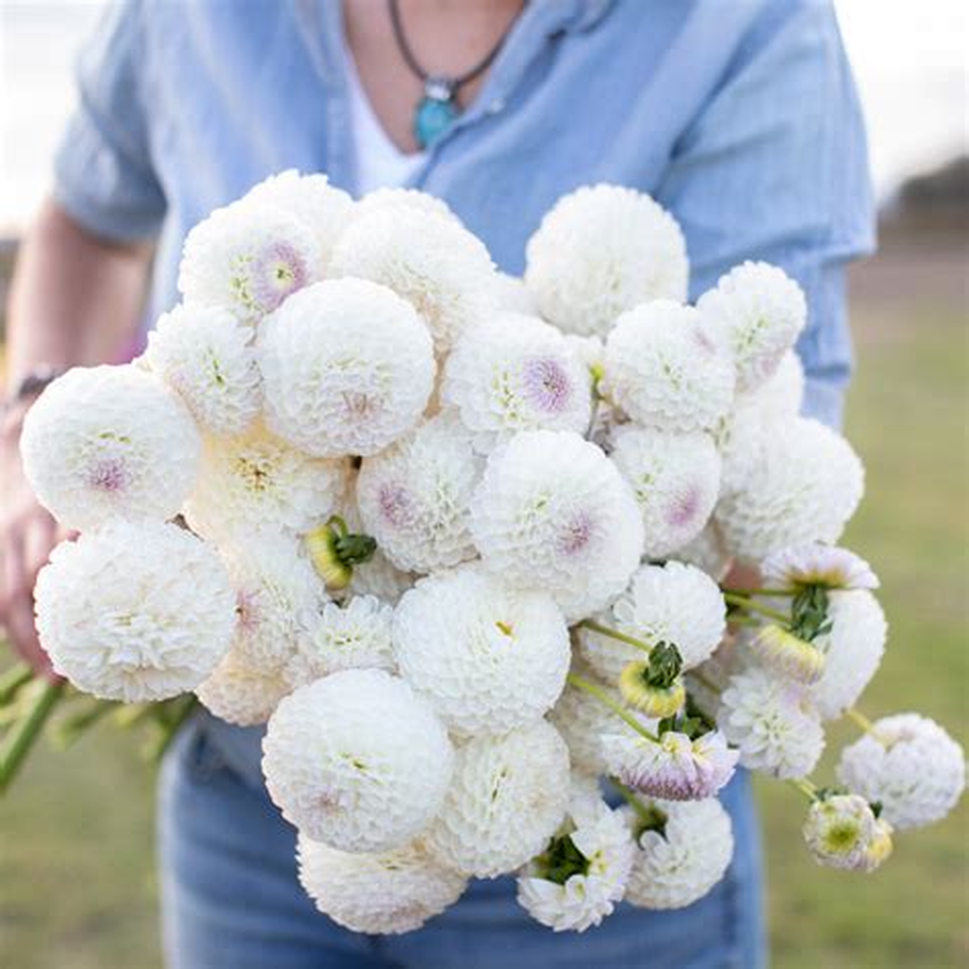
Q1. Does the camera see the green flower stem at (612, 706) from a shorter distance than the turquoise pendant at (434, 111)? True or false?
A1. True

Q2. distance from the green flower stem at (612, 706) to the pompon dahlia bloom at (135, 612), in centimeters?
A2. Approximately 19.8 centimeters

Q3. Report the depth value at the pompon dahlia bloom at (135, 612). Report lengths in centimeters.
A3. Approximately 93.1 centimeters

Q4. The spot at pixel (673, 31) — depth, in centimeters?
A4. Approximately 120.2 centimeters

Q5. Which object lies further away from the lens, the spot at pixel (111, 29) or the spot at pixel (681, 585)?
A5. The spot at pixel (111, 29)

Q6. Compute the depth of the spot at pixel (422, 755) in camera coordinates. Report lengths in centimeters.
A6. Approximately 93.7 centimeters

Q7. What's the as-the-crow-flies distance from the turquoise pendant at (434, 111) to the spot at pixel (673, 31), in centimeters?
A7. Approximately 13.5 centimeters

